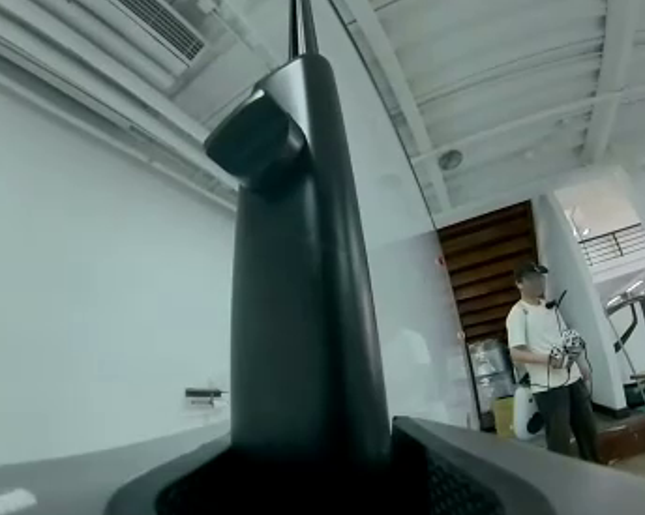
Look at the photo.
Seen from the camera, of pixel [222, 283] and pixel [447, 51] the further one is pixel [222, 283].
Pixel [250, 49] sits 5ft from the camera.
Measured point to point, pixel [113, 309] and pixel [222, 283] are 3ft apart.
